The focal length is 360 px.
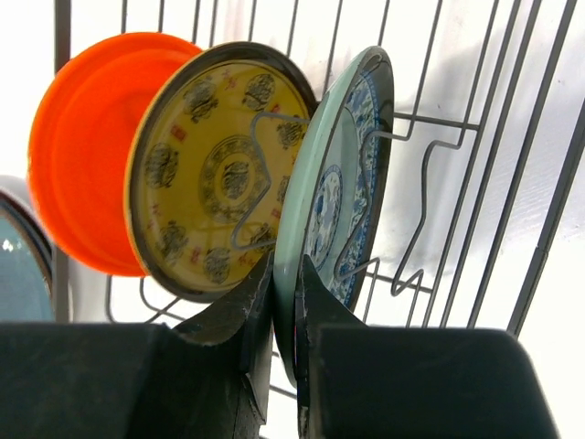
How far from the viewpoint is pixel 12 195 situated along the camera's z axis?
1.137 ft

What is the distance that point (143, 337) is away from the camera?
0.110 ft

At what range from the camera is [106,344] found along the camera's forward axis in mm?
33

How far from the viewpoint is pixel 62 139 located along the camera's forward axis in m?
0.18

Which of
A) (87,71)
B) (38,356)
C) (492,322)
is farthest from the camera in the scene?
(492,322)

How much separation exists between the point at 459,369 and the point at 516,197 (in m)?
0.23

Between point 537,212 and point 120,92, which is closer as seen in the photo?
point 120,92

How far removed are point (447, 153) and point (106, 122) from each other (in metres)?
0.21

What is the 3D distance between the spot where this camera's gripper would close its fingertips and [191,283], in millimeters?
78

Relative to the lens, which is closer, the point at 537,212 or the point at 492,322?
the point at 537,212

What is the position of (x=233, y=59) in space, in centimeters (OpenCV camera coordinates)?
(-3.4, -8.0, 18.2)

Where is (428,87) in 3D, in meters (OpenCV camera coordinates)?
(0.084, -0.085, 0.234)

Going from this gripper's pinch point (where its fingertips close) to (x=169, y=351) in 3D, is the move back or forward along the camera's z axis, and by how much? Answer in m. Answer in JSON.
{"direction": "back", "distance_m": 0.116}

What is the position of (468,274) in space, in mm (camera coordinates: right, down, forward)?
(116, 40, 246)

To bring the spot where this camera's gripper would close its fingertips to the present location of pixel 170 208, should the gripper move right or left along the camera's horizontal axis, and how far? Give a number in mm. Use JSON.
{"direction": "left", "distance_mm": 61}

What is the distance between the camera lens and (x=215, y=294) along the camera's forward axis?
21.3 cm

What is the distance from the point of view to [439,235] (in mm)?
247

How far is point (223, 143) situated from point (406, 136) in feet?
0.39

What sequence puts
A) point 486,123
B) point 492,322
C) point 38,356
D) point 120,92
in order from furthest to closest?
point 492,322 > point 486,123 > point 120,92 > point 38,356

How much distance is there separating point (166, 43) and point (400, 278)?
21.4 cm

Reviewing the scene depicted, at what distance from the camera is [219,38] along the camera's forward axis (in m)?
0.28

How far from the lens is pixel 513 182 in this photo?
0.746 feet

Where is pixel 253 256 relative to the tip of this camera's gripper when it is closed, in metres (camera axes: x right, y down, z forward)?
(-0.025, 0.007, 0.091)

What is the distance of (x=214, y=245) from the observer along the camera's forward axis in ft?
0.71

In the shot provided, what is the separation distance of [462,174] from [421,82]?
65 mm

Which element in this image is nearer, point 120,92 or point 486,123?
point 120,92

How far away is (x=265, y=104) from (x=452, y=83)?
121 millimetres
